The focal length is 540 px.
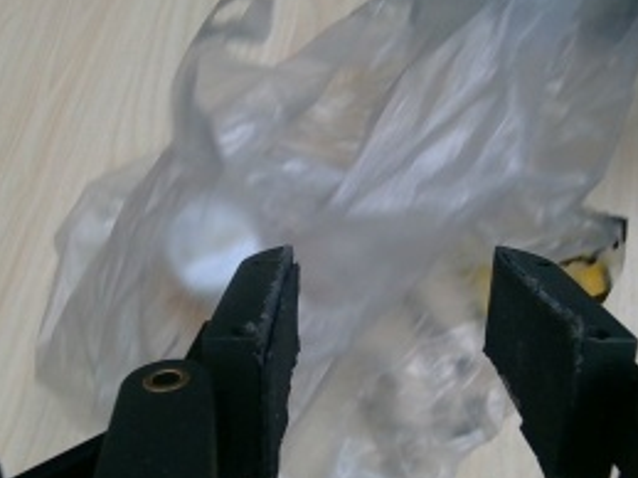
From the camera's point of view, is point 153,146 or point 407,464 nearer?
point 407,464

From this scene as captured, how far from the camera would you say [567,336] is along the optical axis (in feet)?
0.24

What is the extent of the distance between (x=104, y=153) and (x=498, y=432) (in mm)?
313

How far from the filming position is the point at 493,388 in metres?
0.30

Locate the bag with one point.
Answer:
(380, 171)

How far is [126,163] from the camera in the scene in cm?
37.2

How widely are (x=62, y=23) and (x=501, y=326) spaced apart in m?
0.43

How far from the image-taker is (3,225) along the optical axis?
363 mm

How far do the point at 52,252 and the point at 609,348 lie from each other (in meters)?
0.36

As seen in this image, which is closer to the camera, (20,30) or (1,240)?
(1,240)

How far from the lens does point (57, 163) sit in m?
0.38

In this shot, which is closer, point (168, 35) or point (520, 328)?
point (520, 328)

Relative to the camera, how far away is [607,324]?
0.07m

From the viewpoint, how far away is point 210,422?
61 mm

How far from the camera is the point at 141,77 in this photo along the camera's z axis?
395 millimetres

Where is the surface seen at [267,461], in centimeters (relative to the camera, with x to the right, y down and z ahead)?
(-0.7, 3.2, 7.6)

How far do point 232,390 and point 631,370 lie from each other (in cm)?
5.4

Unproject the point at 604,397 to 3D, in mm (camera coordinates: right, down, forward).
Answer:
(39, 22, 71)
